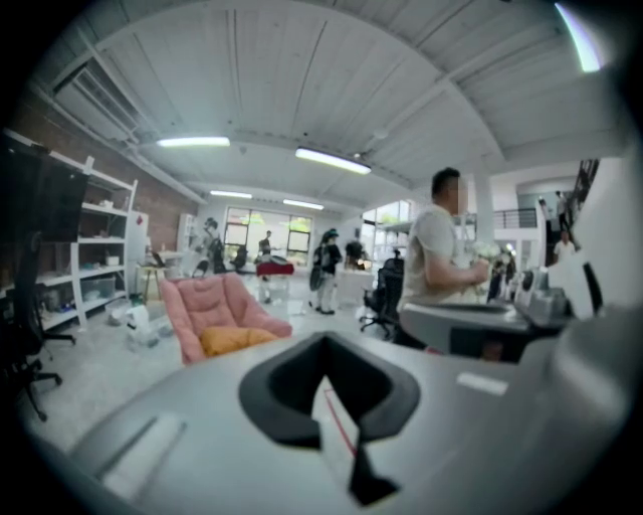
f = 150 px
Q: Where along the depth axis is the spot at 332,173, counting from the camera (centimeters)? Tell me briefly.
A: In this image, the depth of the spot at 332,173 is roughly 305.1 centimeters.
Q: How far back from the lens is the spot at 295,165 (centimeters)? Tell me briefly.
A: In camera coordinates, the spot at 295,165 has a depth of 282.6 centimeters.
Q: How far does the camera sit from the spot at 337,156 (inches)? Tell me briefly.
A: Seen from the camera, the spot at 337,156 lies at a depth of 76.2 inches.
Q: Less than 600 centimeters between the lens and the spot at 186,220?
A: yes
